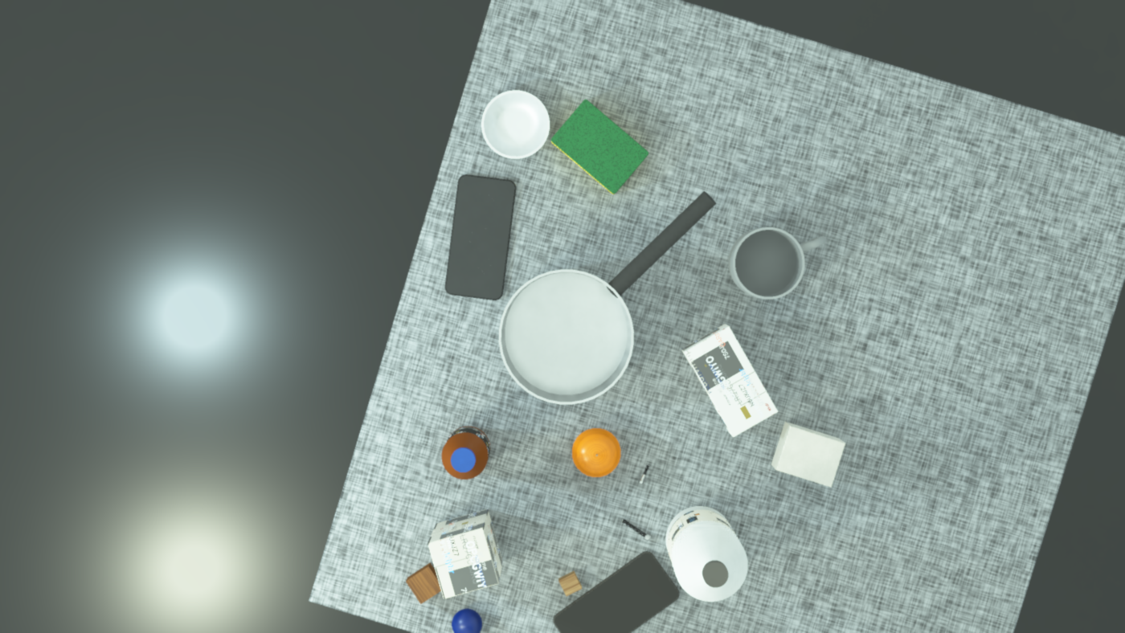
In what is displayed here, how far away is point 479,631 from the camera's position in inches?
117.42

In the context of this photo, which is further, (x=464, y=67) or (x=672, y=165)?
(x=464, y=67)

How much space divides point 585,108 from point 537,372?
34.6 centimetres

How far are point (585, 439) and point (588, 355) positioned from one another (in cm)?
11.4

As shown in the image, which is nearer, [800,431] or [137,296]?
[800,431]

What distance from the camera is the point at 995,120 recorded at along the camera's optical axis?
298.7 cm

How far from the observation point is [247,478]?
12.003 feet

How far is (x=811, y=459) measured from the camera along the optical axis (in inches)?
115.44

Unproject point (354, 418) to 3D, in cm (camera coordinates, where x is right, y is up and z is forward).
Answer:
(-32.9, -16.1, 365.5)

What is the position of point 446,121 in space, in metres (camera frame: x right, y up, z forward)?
(-0.183, 0.307, 3.639)

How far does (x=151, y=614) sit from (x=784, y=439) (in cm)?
122.3

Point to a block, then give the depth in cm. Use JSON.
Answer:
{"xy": [570, 583], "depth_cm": 298.5}

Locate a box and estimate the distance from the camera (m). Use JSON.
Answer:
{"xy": [807, 454], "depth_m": 2.932}

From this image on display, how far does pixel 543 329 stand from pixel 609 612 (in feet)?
1.238

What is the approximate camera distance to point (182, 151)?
11.942 feet

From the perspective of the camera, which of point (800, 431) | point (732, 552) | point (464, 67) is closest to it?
point (732, 552)

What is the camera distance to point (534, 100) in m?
2.963

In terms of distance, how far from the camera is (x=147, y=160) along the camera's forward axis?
3641 mm

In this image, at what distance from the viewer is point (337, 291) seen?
364.8cm
